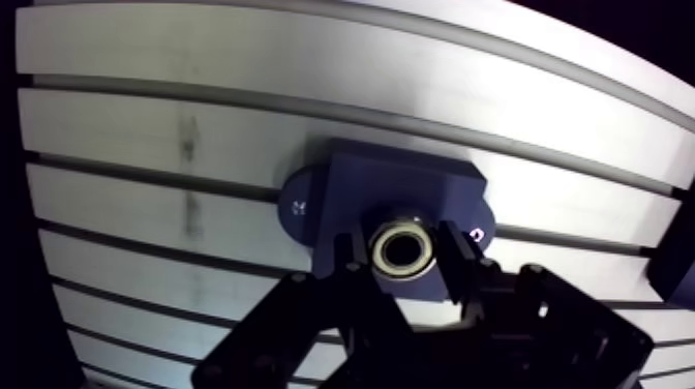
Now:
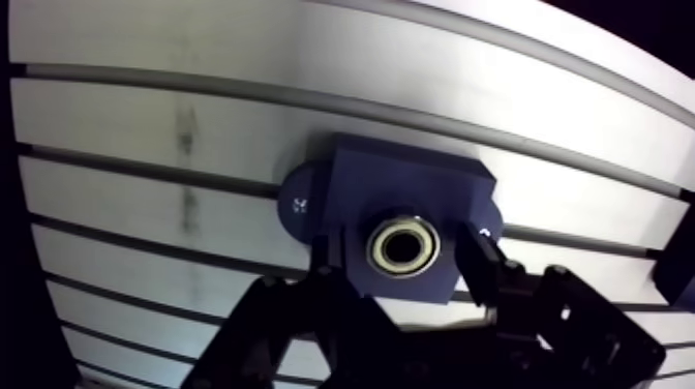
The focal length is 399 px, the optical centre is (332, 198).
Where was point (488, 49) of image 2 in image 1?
[477, 55]
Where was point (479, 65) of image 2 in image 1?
[468, 71]
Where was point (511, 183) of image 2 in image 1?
[502, 184]
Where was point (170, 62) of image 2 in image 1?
[172, 72]
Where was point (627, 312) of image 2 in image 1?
[618, 310]
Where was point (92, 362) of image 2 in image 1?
[96, 364]
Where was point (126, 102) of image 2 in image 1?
[130, 111]
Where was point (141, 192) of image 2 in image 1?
[145, 198]
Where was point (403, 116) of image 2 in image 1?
[397, 121]
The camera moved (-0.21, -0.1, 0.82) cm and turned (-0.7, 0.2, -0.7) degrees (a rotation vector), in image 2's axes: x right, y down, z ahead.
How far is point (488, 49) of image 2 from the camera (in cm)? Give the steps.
In image 1: (477, 55)
Lens distortion: too large to triangulate
Depth by eye ≈ 16.6 cm
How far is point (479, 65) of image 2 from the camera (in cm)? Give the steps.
In image 1: (468, 71)
Lens distortion: too large to triangulate
Depth by eye ≈ 16.9 cm
